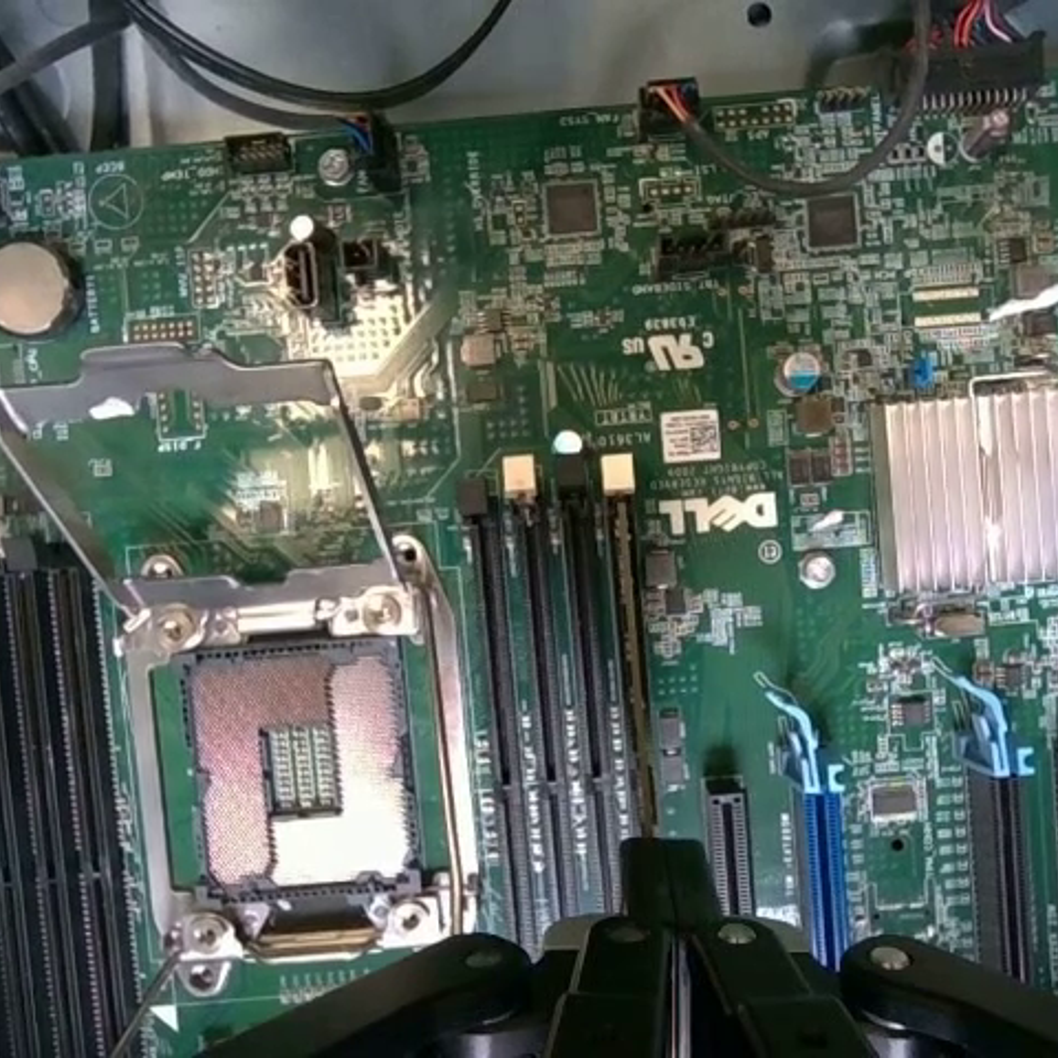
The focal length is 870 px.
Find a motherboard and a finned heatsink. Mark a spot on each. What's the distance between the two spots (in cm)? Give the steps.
Motherboard: pixel (417, 516), depth ≈ 20.0 cm
Finned heatsink: pixel (981, 483), depth ≈ 18.8 cm
Offset in the image plane ≈ 12.5 cm
Depth offset = 20.0 − 18.8 = 1.2 cm
Straight-line distance = √(offset in the image plane² + depth offset²) = √(12.5² + 1.2²) = 12.6 cm
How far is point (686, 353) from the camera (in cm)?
19.8
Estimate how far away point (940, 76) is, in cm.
19.1
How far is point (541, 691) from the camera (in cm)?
19.9
